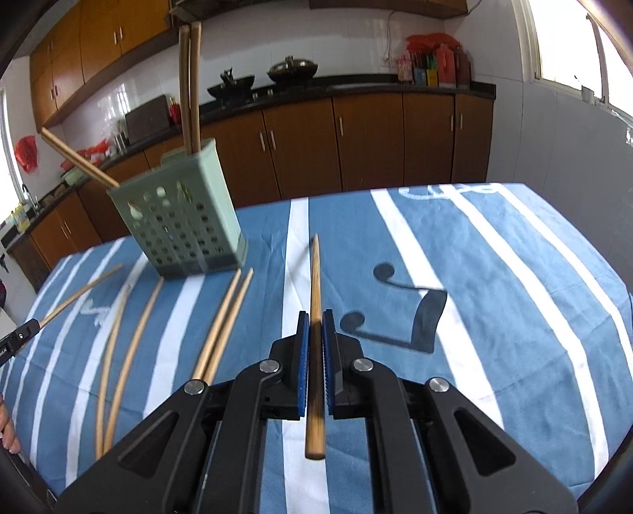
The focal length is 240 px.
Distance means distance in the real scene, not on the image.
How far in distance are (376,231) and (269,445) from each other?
0.852ft

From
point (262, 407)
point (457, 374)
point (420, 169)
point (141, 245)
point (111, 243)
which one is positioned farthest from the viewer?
point (420, 169)

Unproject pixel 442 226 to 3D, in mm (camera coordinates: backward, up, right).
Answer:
(-291, 41, 166)

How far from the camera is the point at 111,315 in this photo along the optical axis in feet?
0.777

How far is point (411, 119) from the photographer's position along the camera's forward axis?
118.4cm

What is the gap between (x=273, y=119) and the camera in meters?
1.125

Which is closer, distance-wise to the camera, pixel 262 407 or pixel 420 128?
pixel 262 407

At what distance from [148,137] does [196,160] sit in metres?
1.786

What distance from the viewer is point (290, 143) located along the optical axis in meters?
1.226

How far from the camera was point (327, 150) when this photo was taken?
4.190ft

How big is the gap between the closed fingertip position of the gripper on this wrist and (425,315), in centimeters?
11.6

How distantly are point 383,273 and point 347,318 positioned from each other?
6.7 centimetres

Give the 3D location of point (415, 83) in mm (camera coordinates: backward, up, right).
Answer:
(-1342, 1270, 727)

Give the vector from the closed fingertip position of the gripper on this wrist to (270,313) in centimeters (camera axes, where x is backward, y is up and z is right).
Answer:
(-9.2, -1.6, -4.4)

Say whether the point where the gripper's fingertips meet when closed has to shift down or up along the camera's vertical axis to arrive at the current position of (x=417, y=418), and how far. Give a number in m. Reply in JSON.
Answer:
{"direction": "down", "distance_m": 0.017}

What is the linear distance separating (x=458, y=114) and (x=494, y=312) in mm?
1535

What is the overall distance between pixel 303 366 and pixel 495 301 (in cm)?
20.8

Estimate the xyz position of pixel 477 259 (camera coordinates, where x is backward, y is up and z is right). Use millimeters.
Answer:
(-236, -3, 184)

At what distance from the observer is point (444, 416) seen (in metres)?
0.051

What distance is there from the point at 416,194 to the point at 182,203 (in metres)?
0.335

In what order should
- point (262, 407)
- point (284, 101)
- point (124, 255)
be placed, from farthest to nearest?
point (284, 101)
point (124, 255)
point (262, 407)

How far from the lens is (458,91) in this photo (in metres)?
1.062

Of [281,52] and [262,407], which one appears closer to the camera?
[262,407]

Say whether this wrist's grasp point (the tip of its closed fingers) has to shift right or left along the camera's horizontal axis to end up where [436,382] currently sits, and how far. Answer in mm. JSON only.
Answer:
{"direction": "right", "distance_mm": 38}

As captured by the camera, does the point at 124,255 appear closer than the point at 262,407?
No

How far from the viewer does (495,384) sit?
13.1 cm

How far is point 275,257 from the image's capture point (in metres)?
0.284
